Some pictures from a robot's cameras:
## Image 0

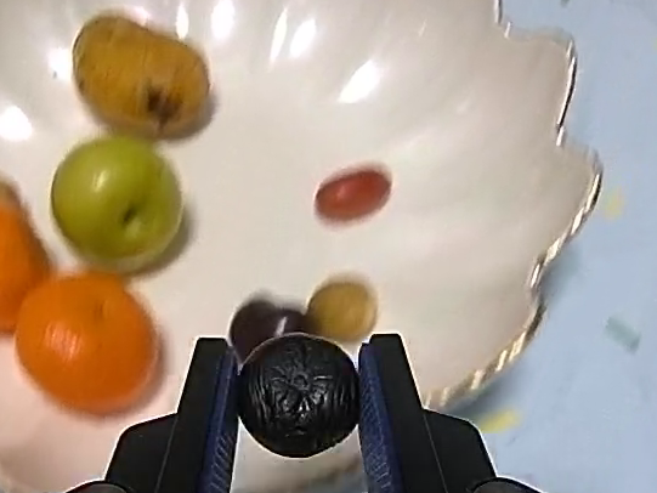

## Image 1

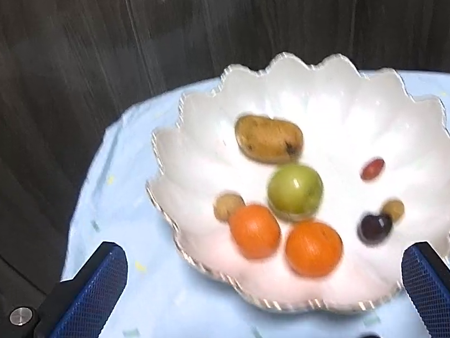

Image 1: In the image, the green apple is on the right.
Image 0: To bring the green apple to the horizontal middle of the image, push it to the right.
